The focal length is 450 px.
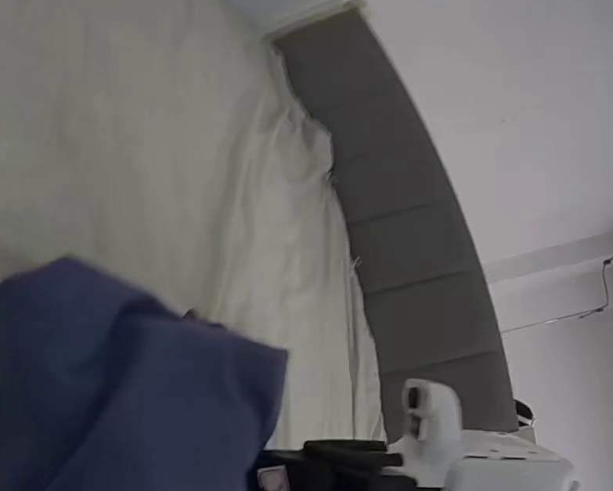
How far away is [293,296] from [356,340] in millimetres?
292

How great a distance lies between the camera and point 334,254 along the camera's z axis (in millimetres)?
829

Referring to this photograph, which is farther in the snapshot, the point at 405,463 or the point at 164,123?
the point at 164,123

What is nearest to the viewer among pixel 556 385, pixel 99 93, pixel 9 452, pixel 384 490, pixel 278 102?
pixel 9 452

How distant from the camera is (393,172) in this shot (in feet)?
3.263

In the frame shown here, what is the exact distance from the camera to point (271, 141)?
2.176 ft

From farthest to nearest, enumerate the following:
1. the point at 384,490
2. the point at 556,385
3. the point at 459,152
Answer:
1. the point at 556,385
2. the point at 459,152
3. the point at 384,490

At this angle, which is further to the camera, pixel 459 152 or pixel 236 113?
pixel 459 152

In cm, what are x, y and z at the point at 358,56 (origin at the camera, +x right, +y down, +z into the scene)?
(15.6, -49.0, 112.4)

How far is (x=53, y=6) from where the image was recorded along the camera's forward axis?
0.237m

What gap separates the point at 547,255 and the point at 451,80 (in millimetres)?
3291

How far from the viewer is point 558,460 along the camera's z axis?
22.2 cm

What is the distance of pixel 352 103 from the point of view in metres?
1.078

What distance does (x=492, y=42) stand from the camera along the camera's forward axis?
5.167 feet

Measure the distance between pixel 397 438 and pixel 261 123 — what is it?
617 millimetres

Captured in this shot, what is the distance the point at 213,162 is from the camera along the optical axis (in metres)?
0.412

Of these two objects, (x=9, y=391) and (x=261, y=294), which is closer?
(x=9, y=391)

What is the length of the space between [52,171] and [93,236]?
0.130 feet

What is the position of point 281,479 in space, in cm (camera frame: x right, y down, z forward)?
(-1.0, 13.8, 24.0)

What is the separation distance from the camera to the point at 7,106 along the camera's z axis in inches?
6.76

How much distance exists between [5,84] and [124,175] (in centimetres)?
9.5

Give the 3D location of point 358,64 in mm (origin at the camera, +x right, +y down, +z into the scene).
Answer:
(152, -464, 1116)

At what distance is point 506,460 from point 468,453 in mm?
23
